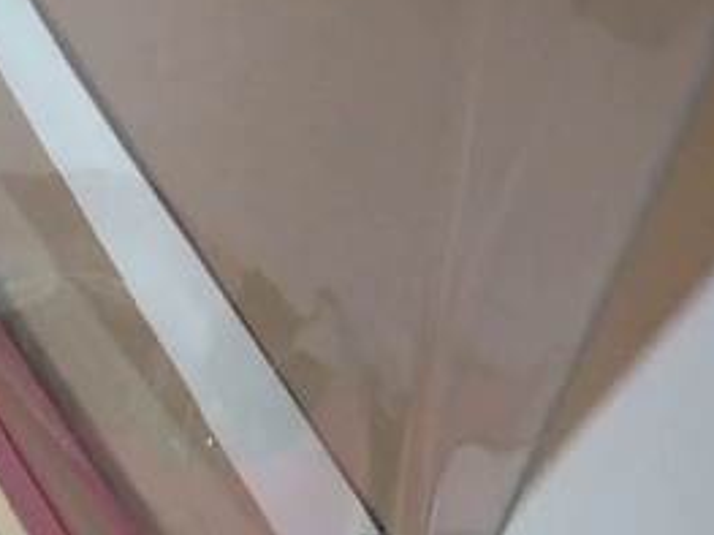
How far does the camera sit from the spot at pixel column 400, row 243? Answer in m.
0.167 m.
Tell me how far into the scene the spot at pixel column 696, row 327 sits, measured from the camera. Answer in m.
0.125 m.
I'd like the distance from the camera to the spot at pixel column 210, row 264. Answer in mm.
206 mm.
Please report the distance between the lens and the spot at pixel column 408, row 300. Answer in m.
0.167 m.
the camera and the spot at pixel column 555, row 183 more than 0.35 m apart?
No.
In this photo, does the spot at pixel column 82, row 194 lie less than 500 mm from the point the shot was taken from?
Yes.
